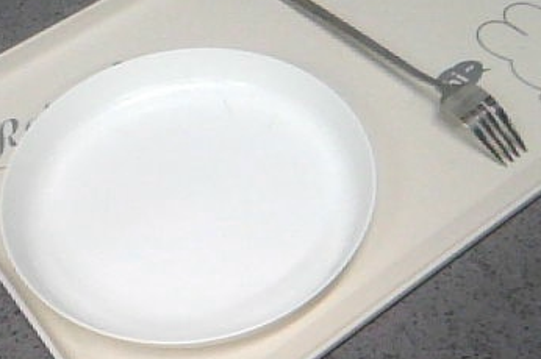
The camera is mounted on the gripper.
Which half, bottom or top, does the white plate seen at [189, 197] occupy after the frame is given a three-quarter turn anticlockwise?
Top
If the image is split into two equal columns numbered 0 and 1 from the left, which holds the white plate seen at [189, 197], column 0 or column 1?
Column 0
